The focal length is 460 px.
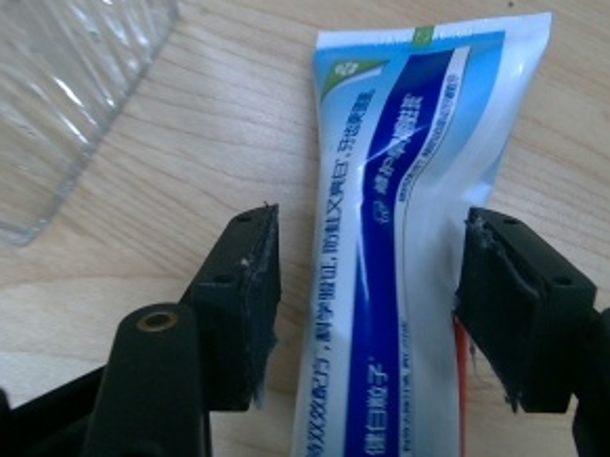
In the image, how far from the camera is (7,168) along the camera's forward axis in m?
0.103

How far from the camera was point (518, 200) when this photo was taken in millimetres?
128

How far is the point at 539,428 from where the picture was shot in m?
0.116

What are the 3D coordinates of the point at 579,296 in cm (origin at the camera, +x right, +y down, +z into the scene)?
(4.2, 1.1, 6.7)

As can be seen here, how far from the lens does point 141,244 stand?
117 mm

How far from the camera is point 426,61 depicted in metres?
0.101

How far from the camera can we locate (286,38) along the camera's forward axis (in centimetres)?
13.3

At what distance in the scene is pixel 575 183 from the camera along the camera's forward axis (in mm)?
131

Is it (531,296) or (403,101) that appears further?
(403,101)

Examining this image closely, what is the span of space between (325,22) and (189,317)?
0.101 m

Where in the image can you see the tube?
[416, 229]

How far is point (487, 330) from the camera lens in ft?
0.279

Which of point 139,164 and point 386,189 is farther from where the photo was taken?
point 139,164

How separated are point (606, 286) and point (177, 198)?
0.123 m

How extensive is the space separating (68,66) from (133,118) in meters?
0.026

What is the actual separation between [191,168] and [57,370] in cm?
5.8

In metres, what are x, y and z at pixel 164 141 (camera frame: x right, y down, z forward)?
(-0.037, -0.023, 0.123)
